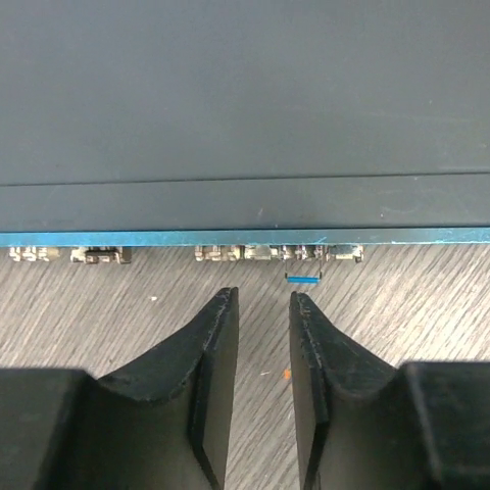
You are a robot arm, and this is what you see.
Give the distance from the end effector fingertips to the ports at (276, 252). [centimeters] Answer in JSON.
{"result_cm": 1.7}

